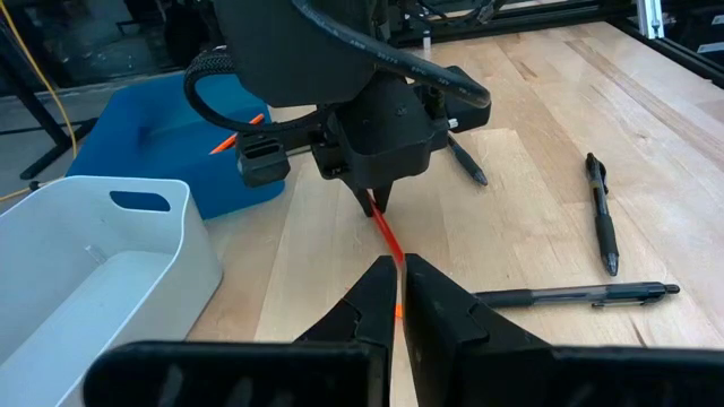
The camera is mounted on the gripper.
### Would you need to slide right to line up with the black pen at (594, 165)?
yes

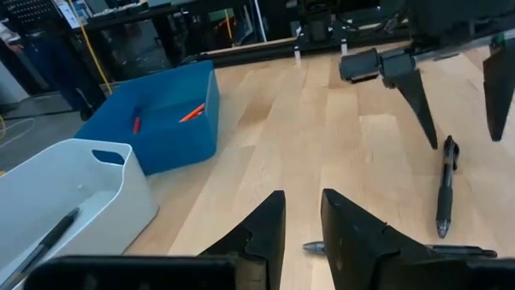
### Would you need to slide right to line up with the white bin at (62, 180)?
no

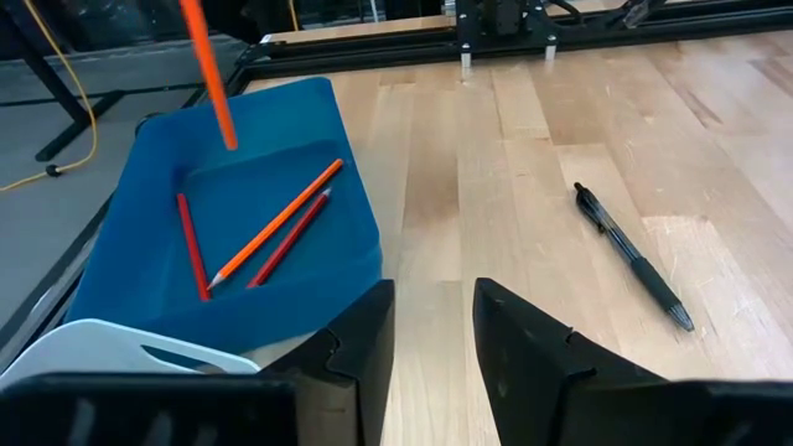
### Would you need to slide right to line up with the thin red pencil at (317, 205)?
no

